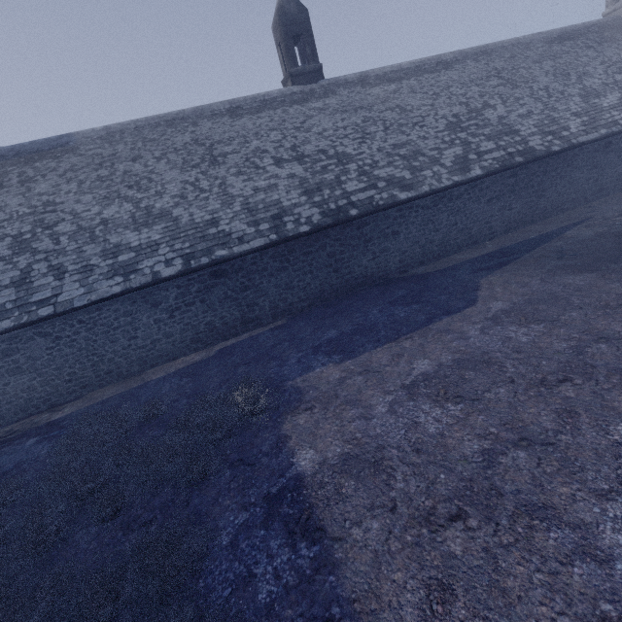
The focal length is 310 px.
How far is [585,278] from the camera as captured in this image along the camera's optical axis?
854 cm

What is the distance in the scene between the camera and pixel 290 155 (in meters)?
13.2

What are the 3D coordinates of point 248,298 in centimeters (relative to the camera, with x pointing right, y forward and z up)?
(-228, 1129, 44)

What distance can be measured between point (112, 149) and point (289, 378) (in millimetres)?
12789

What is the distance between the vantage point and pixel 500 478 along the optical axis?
4.20 meters

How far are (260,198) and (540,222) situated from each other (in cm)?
1290

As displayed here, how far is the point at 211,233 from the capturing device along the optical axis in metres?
11.0

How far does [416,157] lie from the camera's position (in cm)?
1326

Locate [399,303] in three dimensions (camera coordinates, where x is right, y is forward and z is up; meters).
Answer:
(2.95, 10.32, 0.24)

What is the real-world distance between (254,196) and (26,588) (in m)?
11.3

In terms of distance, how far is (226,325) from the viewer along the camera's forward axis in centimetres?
1130

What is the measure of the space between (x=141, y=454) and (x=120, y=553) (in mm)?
1947

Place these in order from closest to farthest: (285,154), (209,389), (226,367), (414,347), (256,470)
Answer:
(256,470), (414,347), (209,389), (226,367), (285,154)

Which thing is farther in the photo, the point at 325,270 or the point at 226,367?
the point at 325,270

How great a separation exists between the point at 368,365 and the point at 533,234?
35.4 feet

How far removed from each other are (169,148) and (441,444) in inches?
582

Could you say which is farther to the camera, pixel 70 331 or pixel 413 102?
pixel 413 102

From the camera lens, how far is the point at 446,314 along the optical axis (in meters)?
8.79

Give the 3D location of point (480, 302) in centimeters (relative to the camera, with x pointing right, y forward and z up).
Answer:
(484, 888, 24)

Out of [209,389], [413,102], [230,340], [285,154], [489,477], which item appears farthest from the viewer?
[413,102]

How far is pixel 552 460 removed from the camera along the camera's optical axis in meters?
4.23

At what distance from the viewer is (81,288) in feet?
32.3
